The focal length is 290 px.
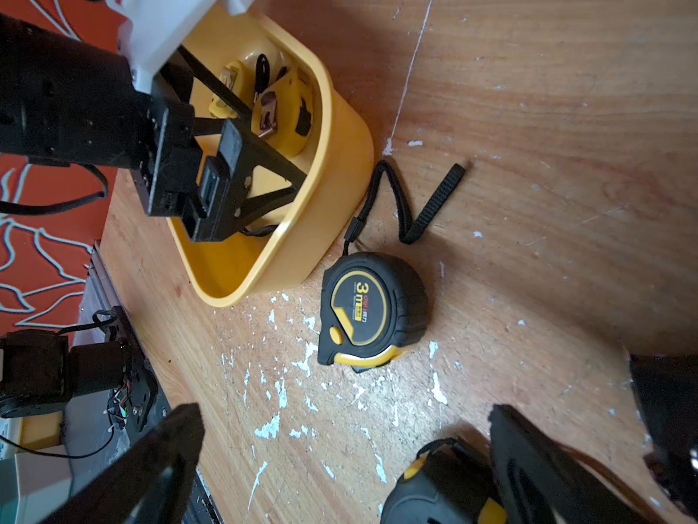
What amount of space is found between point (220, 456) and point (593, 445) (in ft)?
0.988

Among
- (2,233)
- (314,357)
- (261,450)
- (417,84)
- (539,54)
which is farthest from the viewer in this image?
(2,233)

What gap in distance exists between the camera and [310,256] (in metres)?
0.203

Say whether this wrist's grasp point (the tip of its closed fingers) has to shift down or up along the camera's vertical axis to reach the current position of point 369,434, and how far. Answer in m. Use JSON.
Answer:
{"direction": "down", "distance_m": 0.056}

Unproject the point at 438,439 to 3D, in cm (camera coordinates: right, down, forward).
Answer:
(4.7, 8.7, 15.7)

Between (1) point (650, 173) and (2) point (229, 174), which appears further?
(2) point (229, 174)

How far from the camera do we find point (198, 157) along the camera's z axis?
167 mm

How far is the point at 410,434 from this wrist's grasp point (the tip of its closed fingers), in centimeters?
10.1

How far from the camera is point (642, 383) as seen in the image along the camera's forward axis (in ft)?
0.334

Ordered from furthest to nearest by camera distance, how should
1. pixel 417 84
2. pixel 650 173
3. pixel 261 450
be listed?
pixel 261 450, pixel 417 84, pixel 650 173

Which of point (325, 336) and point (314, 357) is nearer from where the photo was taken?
point (325, 336)

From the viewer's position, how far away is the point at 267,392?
10.05 inches

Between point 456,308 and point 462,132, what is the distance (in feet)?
0.313

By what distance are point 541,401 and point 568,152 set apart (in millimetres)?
111

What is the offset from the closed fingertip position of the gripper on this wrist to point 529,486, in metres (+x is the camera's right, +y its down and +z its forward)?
(0.050, 0.011, -0.012)

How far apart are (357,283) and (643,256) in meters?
0.127

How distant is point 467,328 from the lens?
0.531ft

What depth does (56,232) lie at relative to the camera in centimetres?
56.7

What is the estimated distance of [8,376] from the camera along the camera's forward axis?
0.320 m

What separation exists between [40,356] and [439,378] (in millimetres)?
460

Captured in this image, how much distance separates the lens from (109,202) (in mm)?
601

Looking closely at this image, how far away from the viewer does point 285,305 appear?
25.0 cm

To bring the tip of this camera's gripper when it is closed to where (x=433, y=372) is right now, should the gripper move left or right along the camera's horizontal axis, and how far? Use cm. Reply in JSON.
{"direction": "right", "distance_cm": 4.8}

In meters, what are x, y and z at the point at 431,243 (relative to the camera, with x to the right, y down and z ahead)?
(0.050, -0.011, 0.177)

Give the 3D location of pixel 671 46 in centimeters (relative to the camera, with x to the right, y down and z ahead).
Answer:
(13.5, -8.4, 12.0)

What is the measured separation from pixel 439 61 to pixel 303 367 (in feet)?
0.725

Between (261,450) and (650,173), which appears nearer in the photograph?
(650,173)
